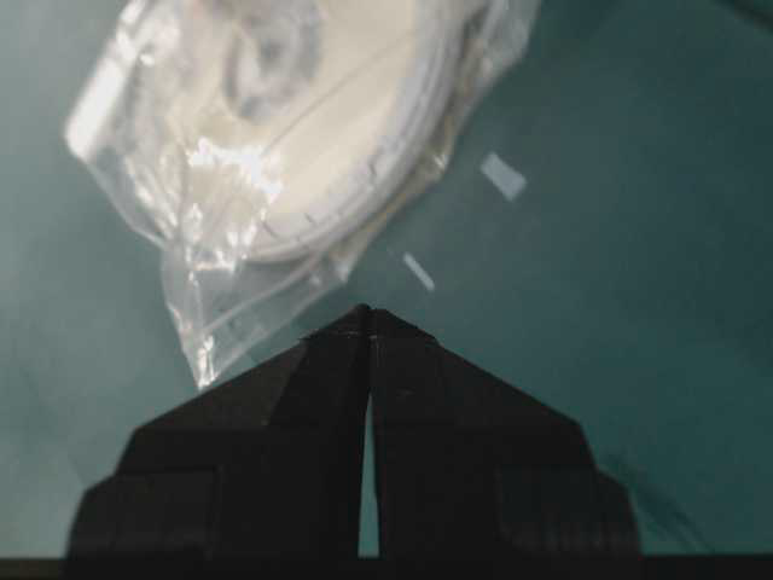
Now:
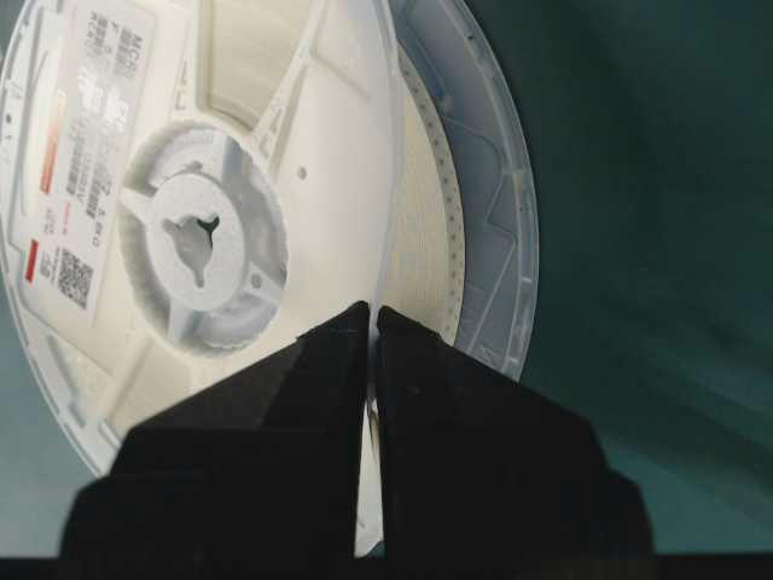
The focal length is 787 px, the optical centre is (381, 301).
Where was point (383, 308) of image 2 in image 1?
moved
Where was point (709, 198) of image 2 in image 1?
out of view
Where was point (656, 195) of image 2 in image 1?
out of view
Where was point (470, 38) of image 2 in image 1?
out of view
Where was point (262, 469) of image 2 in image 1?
on the gripper
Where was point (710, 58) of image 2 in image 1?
out of view
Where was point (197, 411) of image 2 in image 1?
on the gripper
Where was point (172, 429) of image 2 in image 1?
on the gripper
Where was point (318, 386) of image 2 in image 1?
on the gripper
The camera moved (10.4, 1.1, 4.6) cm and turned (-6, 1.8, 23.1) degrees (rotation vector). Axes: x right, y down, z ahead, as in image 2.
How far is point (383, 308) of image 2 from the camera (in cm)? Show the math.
In image 1: it moved, so can't triangulate
Estimated depth ~ 15.3 cm
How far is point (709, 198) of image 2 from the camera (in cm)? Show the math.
In image 1: out of view, so can't triangulate
Estimated depth ~ 12.7 cm
